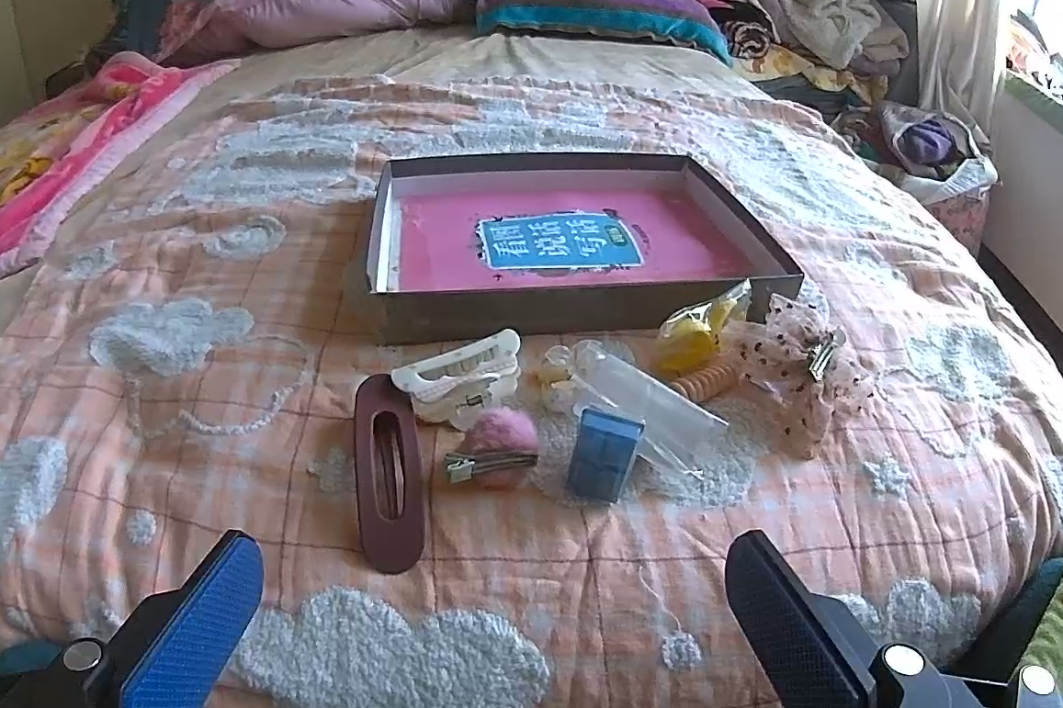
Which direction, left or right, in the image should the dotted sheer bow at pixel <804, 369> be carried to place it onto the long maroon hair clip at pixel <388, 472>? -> Left.
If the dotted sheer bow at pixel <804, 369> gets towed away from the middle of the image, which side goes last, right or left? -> Left.
